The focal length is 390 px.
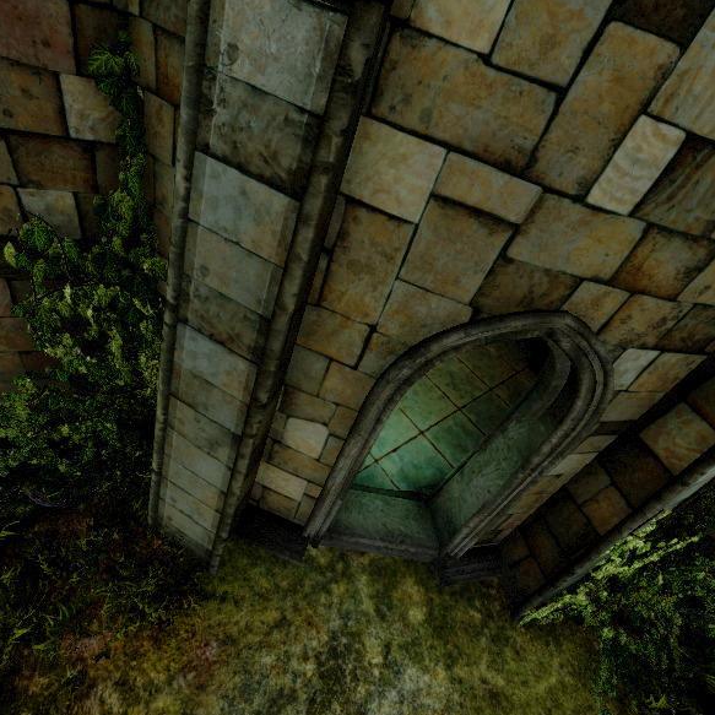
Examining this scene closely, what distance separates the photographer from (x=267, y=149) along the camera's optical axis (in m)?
1.95

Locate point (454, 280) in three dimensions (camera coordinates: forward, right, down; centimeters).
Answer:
(264, 64, -52)

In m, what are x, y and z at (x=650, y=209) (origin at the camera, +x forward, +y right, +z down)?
(2.28, 1.66, -0.85)

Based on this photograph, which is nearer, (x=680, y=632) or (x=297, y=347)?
(x=297, y=347)

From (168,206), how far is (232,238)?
1422 mm

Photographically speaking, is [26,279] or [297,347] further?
[26,279]

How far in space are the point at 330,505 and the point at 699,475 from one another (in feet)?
11.3

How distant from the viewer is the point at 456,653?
4830 millimetres

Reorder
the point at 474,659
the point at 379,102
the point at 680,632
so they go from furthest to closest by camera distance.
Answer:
1. the point at 680,632
2. the point at 474,659
3. the point at 379,102

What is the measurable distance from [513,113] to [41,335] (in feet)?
14.9

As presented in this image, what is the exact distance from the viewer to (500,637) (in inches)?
200

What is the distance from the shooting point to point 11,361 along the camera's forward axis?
4.01 metres

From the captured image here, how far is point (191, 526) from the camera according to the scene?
4199 mm

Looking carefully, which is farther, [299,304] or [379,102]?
[299,304]

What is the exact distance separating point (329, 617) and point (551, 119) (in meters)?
5.22

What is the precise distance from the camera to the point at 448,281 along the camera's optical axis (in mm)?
2659

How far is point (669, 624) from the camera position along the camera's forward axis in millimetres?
5566

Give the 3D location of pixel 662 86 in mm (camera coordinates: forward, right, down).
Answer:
(1911, 1455, -1299)

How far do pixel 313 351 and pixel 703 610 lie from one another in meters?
6.95

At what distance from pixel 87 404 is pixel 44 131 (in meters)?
2.80

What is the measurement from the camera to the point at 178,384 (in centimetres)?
312

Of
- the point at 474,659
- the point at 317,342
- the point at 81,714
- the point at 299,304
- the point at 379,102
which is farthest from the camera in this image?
the point at 474,659

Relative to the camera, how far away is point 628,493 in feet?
13.1
